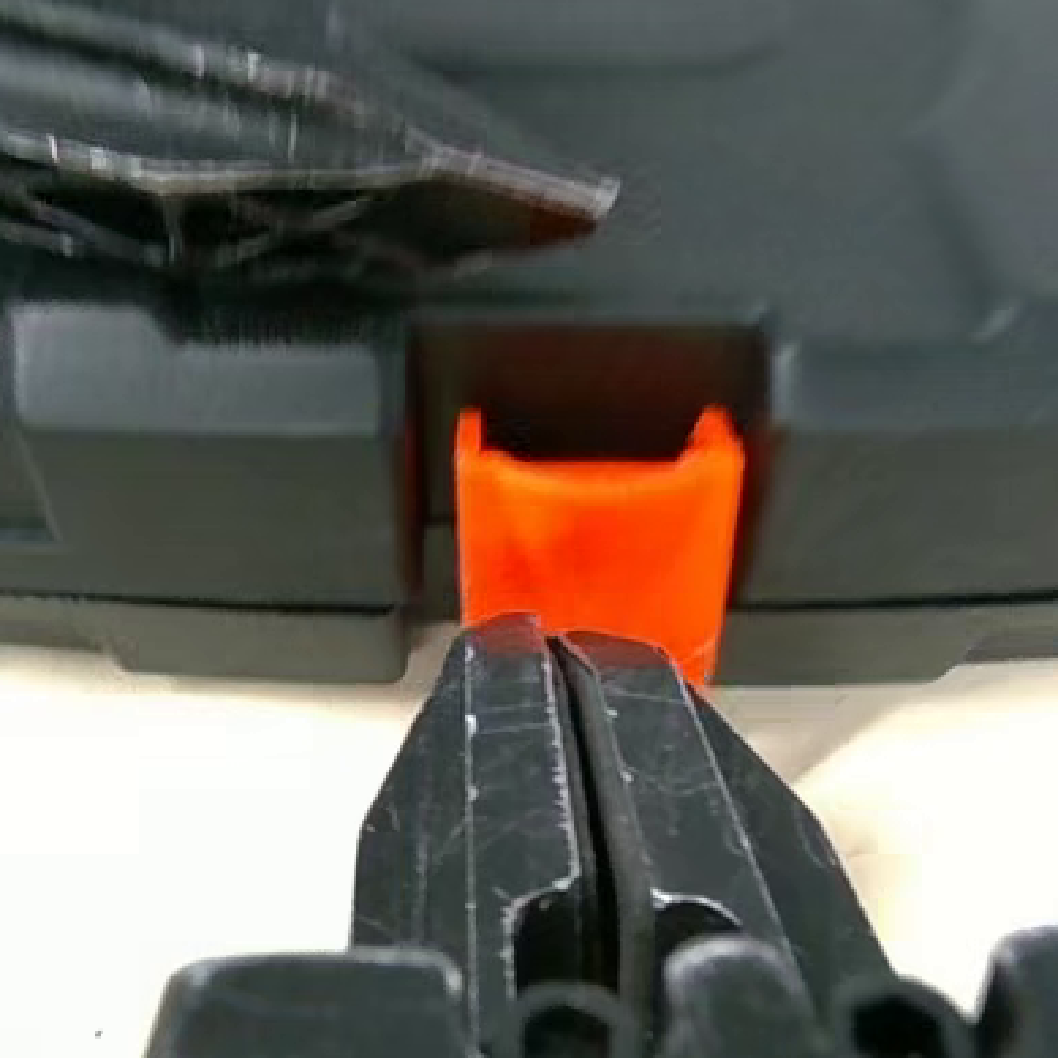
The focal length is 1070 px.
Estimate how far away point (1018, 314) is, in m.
0.105
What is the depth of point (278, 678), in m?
0.148
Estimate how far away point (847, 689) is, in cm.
16.2
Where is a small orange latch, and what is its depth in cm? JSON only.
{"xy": [596, 542], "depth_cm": 9.7}
